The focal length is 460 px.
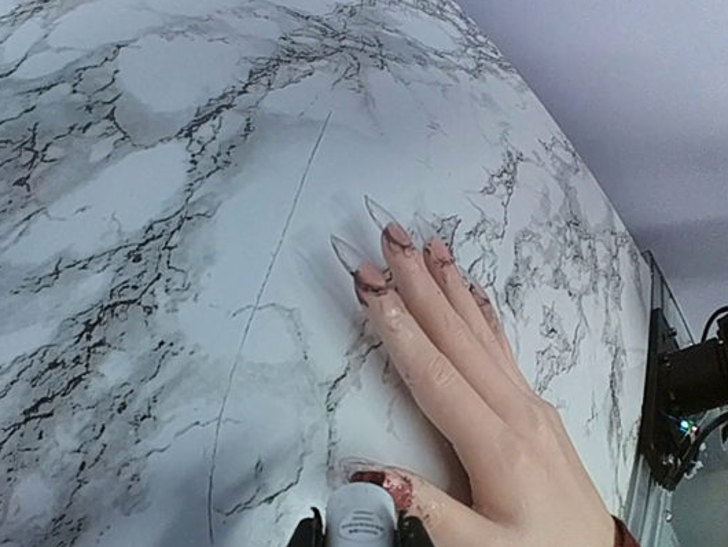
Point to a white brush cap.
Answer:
(361, 542)

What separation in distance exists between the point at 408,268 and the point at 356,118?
9.6cm

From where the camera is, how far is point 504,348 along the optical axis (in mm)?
195

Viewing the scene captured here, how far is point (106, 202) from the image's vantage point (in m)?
0.128

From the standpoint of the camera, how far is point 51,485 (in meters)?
0.088

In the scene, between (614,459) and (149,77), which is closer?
(149,77)

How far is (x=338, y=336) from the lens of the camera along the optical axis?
0.163 metres

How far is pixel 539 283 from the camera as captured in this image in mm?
271

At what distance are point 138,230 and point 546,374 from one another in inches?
8.27

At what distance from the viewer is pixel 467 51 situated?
14.94 inches

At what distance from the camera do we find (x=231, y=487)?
11.7 centimetres

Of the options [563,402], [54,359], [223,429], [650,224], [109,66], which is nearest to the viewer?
[54,359]

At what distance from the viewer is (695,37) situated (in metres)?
0.373

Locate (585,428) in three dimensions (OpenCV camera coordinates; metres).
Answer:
(0.132, 0.090, 0.243)

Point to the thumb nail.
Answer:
(389, 481)

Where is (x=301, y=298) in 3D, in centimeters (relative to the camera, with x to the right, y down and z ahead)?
(-2.2, 0.9, 16.0)

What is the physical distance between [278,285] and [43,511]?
10.2 centimetres

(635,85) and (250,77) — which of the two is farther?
(635,85)

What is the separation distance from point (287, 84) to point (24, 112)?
0.120 metres
